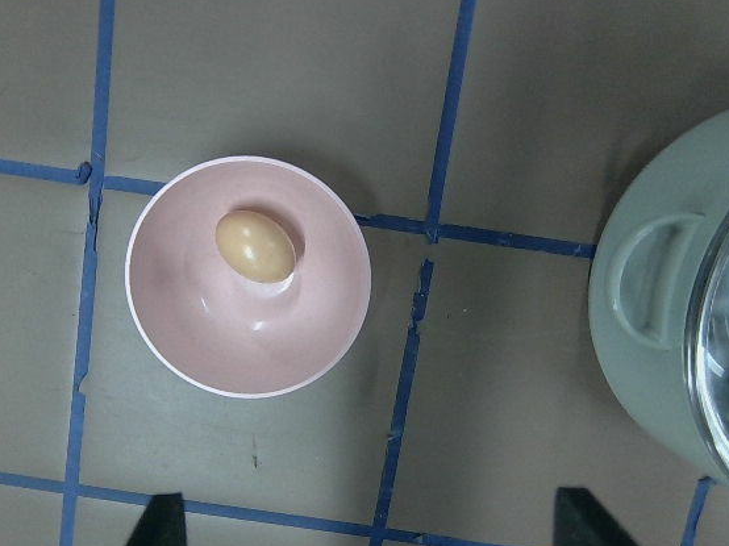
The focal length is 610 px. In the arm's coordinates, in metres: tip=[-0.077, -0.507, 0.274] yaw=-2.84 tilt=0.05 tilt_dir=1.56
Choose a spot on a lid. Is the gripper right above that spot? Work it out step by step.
Lid: pixel (711, 392)
Spot straight below the gripper: (343, 319)
Error right in the picture ≈ 0.186 m
Error up in the picture ≈ -0.020 m
Picture right, in the arm's axes = (cos(yaw), sin(yaw)) = (cos(-2.84), sin(-2.84)) = (-0.955, -0.297)
Picture up, in the arm's axes = (-sin(yaw), cos(yaw)) = (0.297, -0.955)
Move = error right * picture right + error up * picture up = 0.186 * (-0.955, -0.297) + (-0.020) * (0.297, -0.955) = (-0.184, -0.036) m
Target = tip + move = (-0.077, -0.507) + (-0.184, -0.036) = (-0.261, -0.543) m
Length of the move = sqrt((-0.184)^2 + (-0.036)^2) = 0.187 m
Lined up (within 0.02 m)? 0.187 >= 0.02, so no
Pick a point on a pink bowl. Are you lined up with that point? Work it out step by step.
Pink bowl: pixel (245, 338)
Spot straight below the gripper: (343, 319)
Error right in the picture ≈ -0.068 m
Error up in the picture ≈ -0.020 m
Picture right, in the arm's axes = (cos(yaw), sin(yaw)) = (cos(-2.84), sin(-2.84)) = (-0.955, -0.297)
Picture up, in the arm's axes = (-sin(yaw), cos(yaw)) = (0.297, -0.955)
Move = error right * picture right + error up * picture up = -0.068 * (-0.955, -0.297) + (-0.020) * (0.297, -0.955) = (0.059, 0.039) m
Target = tip + move = (-0.077, -0.507) + (0.059, 0.039) = (-0.018, -0.468) m
Length of the move = sqrt(0.059^2 + 0.039^2) = 0.071 m
Lined up (within 0.02 m)? 0.071 >= 0.02, so no
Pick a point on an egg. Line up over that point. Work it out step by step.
Egg: pixel (254, 244)
Spot straight below the gripper: (343, 319)
Error right in the picture ≈ -0.058 m
Error up in the picture ≈ 0.049 m
Picture right, in the arm's axes = (cos(yaw), sin(yaw)) = (cos(-2.84), sin(-2.84)) = (-0.955, -0.297)
Picture up, in the arm's axes = (-sin(yaw), cos(yaw)) = (0.297, -0.955)
Move = error right * picture right + error up * picture up = -0.058 * (-0.955, -0.297) + 0.049 * (0.297, -0.955) = (0.070, -0.030) m
Target = tip + move = (-0.077, -0.507) + (0.070, -0.030) = (-0.007, -0.537) m
Length of the move = sqrt(0.070^2 + (-0.030)^2) = 0.076 m
Already lined up (within 0.02 m)? 0.076 >= 0.02, so no
